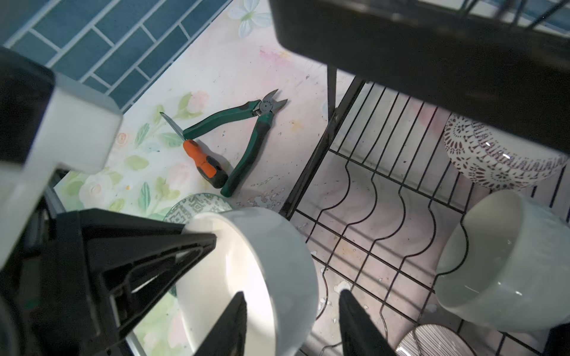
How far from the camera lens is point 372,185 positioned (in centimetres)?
27.7

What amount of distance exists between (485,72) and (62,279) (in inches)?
6.13

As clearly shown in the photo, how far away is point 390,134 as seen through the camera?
11.37 inches

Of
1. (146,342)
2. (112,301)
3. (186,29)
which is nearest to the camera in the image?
(112,301)

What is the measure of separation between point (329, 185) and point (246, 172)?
128 millimetres

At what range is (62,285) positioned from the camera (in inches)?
3.32

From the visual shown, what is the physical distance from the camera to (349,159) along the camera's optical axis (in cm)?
28.7

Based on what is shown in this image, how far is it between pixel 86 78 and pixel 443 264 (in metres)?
0.62

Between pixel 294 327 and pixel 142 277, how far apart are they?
0.365ft

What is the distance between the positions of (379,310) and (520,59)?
0.27 metres

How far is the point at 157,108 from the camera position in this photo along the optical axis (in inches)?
14.96

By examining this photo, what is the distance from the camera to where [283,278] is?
11.5 centimetres

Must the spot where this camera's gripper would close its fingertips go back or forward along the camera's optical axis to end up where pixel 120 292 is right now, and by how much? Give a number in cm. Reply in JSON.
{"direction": "forward", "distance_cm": 2.3}

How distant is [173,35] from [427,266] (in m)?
0.60

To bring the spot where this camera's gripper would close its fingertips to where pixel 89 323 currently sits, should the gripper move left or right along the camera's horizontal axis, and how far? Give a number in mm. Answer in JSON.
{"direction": "left", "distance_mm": 85}

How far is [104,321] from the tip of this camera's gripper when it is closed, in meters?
0.10

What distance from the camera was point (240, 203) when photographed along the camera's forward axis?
1.001ft

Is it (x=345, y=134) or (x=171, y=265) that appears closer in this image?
(x=171, y=265)

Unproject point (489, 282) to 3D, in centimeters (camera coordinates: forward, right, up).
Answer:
(13.6, 13.5, -6.1)

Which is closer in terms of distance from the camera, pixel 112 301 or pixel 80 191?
pixel 112 301

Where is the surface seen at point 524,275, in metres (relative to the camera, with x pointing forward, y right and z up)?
(0.129, 0.151, -0.053)

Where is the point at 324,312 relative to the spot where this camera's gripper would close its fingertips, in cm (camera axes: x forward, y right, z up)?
(15.7, 4.3, -9.7)

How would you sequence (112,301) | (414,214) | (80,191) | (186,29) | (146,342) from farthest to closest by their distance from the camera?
1. (186,29)
2. (80,191)
3. (146,342)
4. (414,214)
5. (112,301)

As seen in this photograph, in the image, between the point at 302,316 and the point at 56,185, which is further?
the point at 56,185

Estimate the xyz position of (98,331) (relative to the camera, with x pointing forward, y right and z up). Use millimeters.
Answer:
(89, -86, -60)

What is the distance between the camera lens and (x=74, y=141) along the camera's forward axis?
76 millimetres

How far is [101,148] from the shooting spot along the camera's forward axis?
0.271 feet
